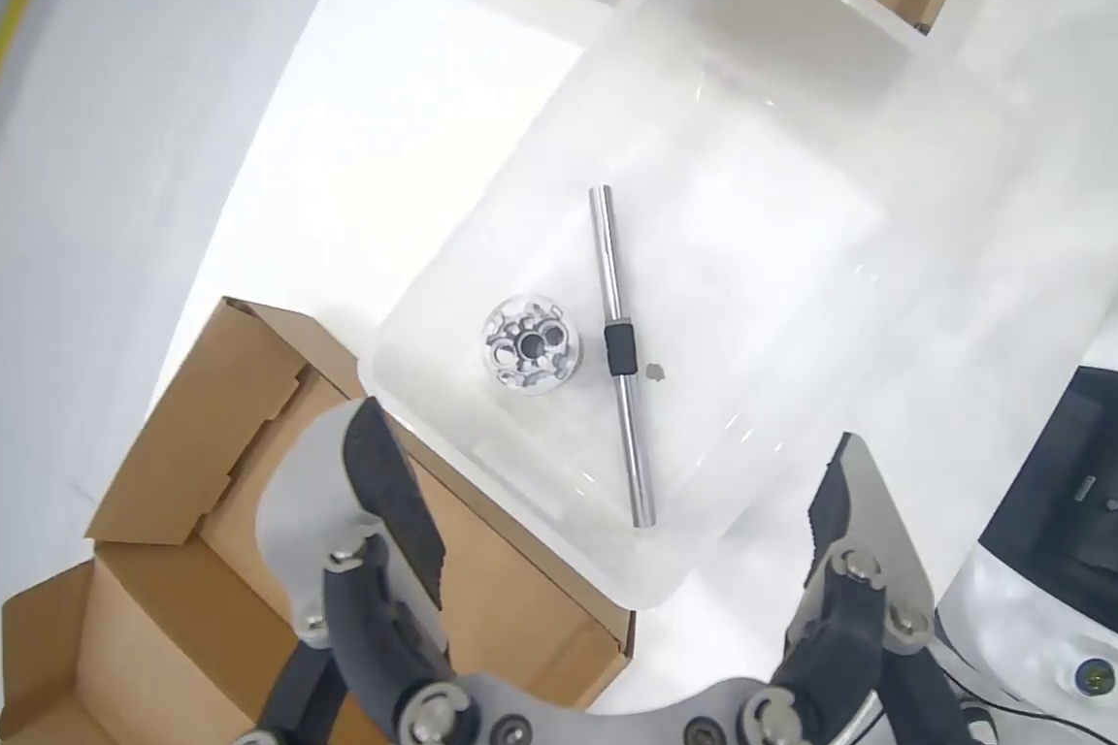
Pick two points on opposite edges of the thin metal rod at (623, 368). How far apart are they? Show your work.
Real size ≈ 22.4 cm
Edge pixels: (600, 185), (643, 527)
Size in the image = √((643 - 600)² + (527 - 185)²) = 345 px
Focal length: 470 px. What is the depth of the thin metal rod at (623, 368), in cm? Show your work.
Distance = focal length × real size / size in the image = 470 × 22.4 / 345 = 30.5 cm
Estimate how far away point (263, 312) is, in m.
0.28
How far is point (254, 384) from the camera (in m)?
0.31
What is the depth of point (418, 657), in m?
0.07
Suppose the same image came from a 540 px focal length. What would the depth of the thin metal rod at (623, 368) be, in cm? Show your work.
Distance = focal length × real size / size in the image = 540 × 22.4 / 345 = 35.1 cm
